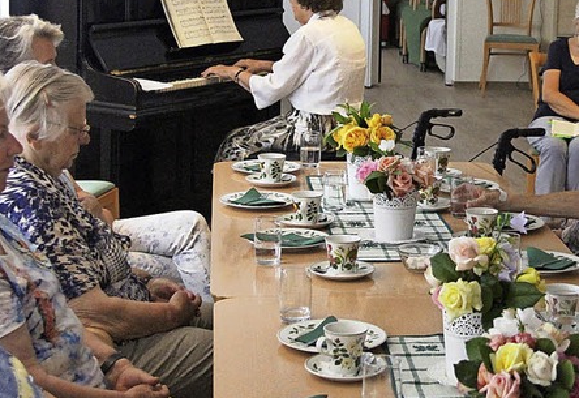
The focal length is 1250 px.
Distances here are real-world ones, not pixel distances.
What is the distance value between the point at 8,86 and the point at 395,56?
435 inches

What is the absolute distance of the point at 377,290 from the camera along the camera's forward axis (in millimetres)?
2752

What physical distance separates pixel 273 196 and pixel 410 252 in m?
0.74

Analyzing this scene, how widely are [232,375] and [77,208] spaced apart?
1064 mm

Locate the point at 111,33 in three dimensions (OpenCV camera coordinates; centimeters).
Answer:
(-80, -74, 563)

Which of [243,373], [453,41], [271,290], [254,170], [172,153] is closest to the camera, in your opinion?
[243,373]

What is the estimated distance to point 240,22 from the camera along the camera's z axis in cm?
647

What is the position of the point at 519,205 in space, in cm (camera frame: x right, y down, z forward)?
(66, 2, 356)

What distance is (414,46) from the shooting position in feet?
42.3

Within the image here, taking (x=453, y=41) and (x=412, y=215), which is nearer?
(x=412, y=215)

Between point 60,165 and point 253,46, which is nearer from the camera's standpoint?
point 60,165

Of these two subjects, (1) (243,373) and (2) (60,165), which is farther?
(2) (60,165)

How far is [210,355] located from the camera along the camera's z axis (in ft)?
10.2

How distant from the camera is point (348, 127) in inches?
136

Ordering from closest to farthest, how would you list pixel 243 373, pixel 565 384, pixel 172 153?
pixel 565 384, pixel 243 373, pixel 172 153

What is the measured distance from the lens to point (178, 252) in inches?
154

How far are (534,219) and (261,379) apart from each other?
4.63 ft

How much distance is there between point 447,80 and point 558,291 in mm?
9184

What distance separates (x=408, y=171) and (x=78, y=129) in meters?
0.81

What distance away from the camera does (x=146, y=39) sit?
19.1ft

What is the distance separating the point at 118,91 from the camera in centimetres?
534

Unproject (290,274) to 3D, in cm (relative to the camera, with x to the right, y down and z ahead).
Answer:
(0, 15, 247)

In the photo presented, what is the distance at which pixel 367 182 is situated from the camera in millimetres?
3095
